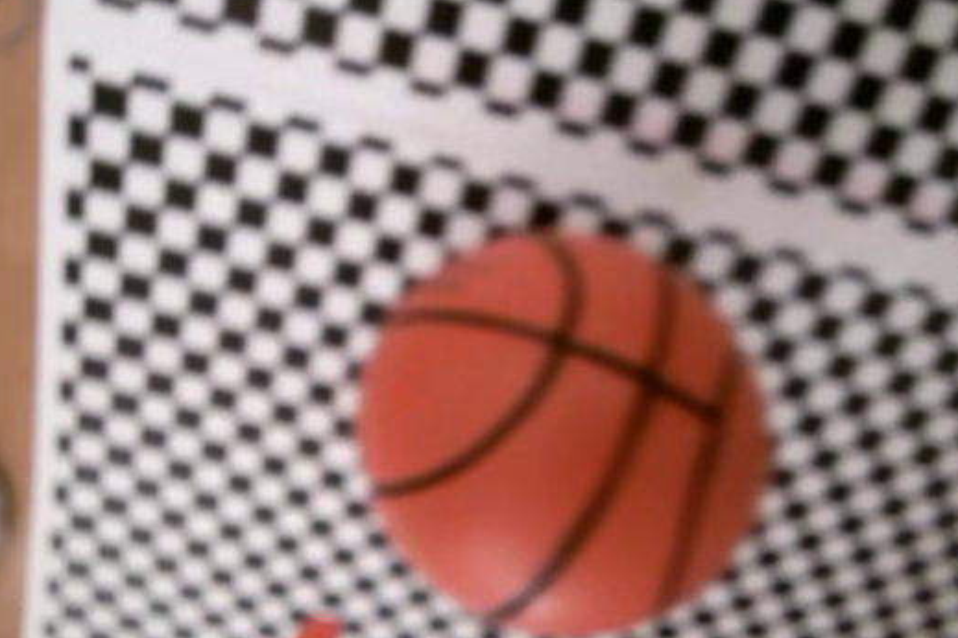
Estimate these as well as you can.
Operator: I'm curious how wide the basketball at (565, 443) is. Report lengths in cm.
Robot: My estimate is 5.2 centimetres.
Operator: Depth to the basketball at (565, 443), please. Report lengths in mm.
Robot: I'd say 73 millimetres.
